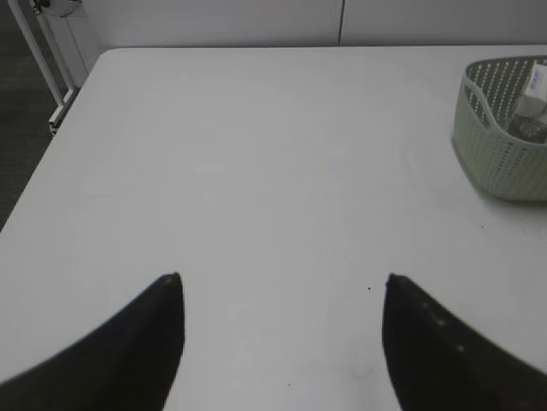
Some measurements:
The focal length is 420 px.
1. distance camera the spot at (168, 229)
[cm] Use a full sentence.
As far as I can tell, the spot at (168, 229) is 43.7 centimetres from the camera.
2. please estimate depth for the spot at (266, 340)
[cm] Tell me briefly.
The spot at (266, 340) is at a depth of 35.9 centimetres.
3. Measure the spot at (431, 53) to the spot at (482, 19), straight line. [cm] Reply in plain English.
Straight-line distance, the spot at (431, 53) to the spot at (482, 19): 9.6 centimetres.
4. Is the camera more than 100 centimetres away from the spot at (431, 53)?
no
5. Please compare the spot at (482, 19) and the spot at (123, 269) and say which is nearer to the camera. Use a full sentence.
Comparing the spot at (482, 19) with the spot at (123, 269), the nearer to the camera is the spot at (123, 269).
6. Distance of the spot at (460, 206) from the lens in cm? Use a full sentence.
The estimated depth of the spot at (460, 206) from the camera is 45.8 centimetres.
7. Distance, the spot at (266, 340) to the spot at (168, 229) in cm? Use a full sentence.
Between the spot at (266, 340) and the spot at (168, 229), the distance is 15.6 centimetres.
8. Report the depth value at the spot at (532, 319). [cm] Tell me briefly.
The depth of the spot at (532, 319) is 37.1 centimetres.
